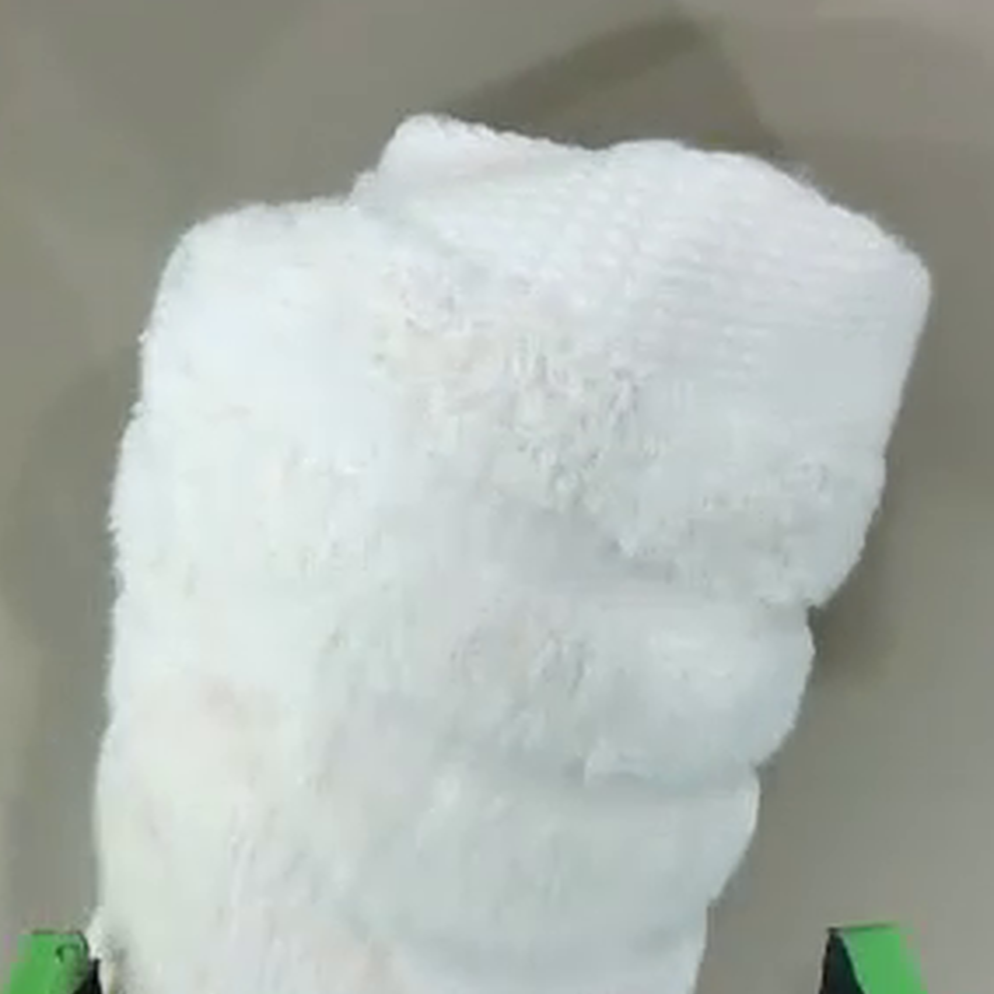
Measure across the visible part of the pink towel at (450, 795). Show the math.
Physical span: about 6.6 cm
Endpoints: (109, 710), (738, 867)
Span in the image = sqrt((738 - 109)^2 + (867 - 710)^2) = 648 px
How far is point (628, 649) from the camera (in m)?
0.108
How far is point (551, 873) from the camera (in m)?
0.116
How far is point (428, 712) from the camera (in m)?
0.108
